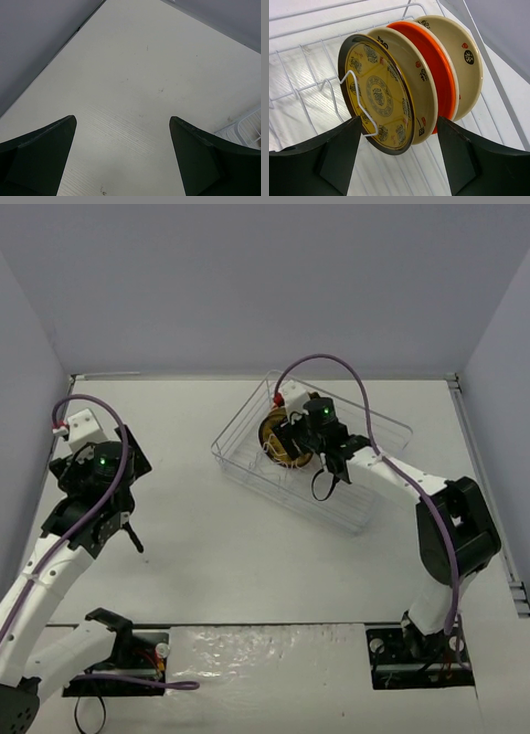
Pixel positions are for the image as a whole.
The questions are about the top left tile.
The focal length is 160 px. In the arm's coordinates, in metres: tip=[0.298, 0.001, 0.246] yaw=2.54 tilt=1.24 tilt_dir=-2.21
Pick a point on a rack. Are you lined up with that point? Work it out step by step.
Rack: pixel (244, 130)
Where the gripper would land if lowered straight down: (113, 142)
Offset right in the image ≈ 0.336 m
Offset up in the image ≈ 0.034 m
Image right, in the arm's axes = (cos(yaw), sin(yaw)) = (cos(2.54), sin(2.54)) = (-0.824, 0.566)
Image up, in the arm's axes = (-sin(yaw), cos(yaw)) = (-0.566, -0.824)
Move = offset right * image right + offset up * image up = 0.336 * (-0.824, 0.566) + 0.034 * (-0.566, -0.824) = (-0.296, 0.162) m
Target = tip + move = (0.298, 0.001) + (-0.296, 0.162) = (0.002, 0.163) m
Distance to move = sqrt((-0.296)^2 + 0.162^2) = 0.337 m
Lined up (within 0.02 m)? 0.337 >= 0.02, so no
